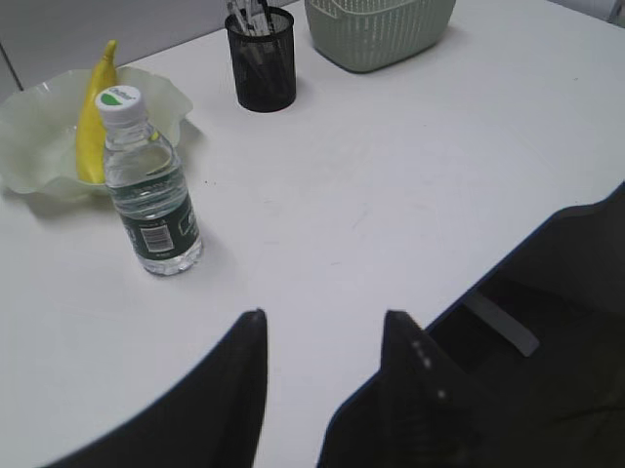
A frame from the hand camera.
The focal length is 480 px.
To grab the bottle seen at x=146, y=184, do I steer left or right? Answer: Left.
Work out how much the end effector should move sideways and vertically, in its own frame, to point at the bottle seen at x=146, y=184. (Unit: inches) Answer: Left 5.1in, down 1.3in.
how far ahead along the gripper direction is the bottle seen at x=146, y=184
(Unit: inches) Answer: ~9.7in.
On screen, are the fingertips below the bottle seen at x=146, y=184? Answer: Yes.
